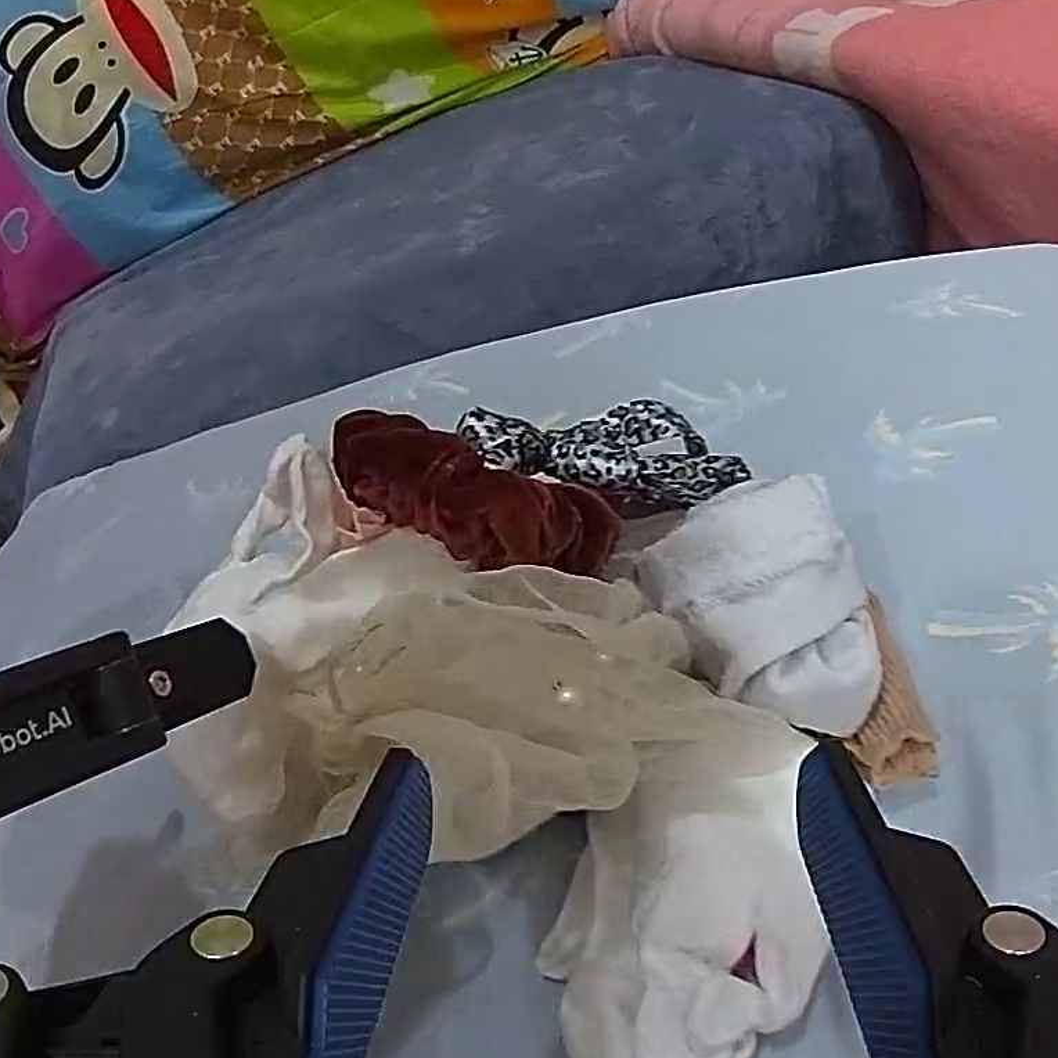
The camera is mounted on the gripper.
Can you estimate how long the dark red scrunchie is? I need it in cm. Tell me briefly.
Roughly 7.6 cm.

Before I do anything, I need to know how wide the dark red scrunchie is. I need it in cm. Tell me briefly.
Around 2.3 cm across.

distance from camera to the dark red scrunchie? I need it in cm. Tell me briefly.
Somewhere near 20.6 cm.

